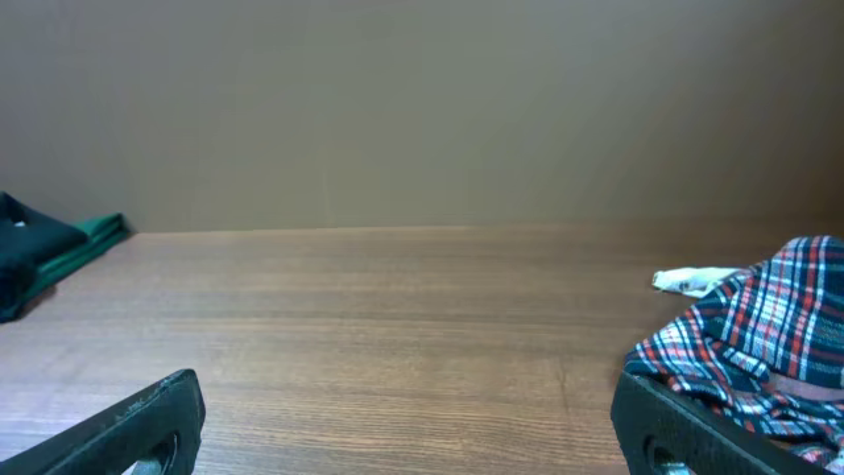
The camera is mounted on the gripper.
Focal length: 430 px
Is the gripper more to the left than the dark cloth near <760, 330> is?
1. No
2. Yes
2
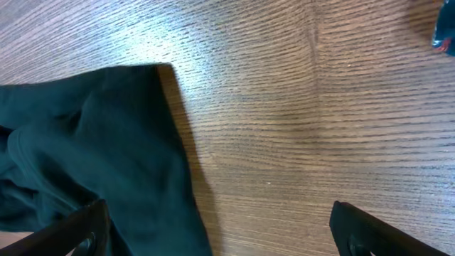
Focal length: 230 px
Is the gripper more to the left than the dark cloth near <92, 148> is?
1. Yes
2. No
2
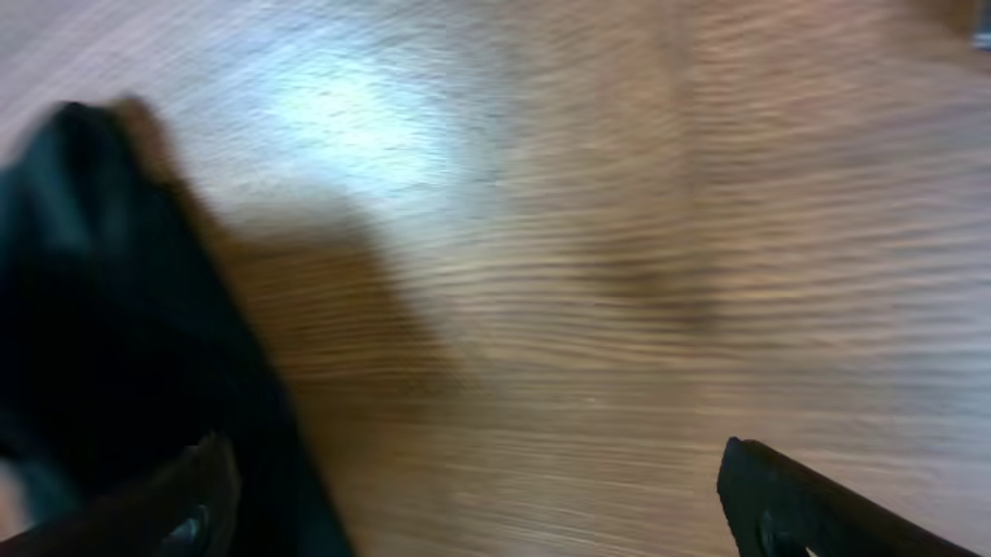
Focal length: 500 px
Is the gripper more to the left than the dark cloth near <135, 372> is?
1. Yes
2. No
2
